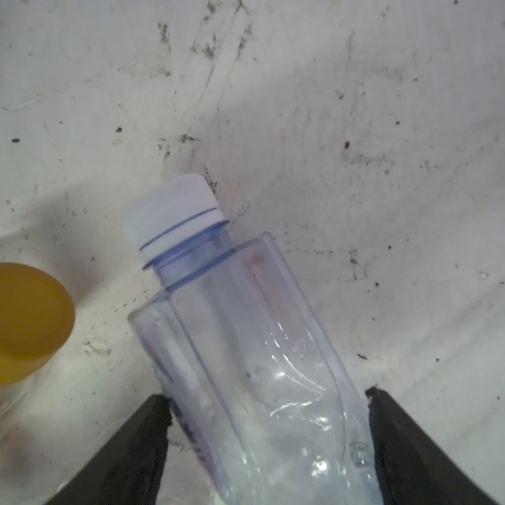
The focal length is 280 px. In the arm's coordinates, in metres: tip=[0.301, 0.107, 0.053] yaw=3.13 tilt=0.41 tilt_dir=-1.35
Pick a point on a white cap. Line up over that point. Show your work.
White cap: pixel (176, 211)
Going straight down, the gripper lands at: (270, 354)
Gap right in the image ≈ -0.028 m
Gap up in the image ≈ 0.061 m
Image right, in the arm's axes = (cos(yaw), sin(yaw)) = (cos(3.13), sin(3.13)) = (-1.000, 0.012)
Image up, in the arm's axes = (-sin(yaw), cos(yaw)) = (-0.012, -1.000)
Move = gap right × image right + gap up × image up = -0.028 × (-1.000, 0.012) + 0.061 × (-0.012, -1.000) = (0.027, -0.061) m
Target = tip + move = (0.301, 0.107) + (0.027, -0.061) = (0.328, 0.046) m
Distance to move = √(0.027² + (-0.061)²) = 0.067 m
Lined up before the move (within 0.02 m)? 0.067 ≥ 0.02, so no
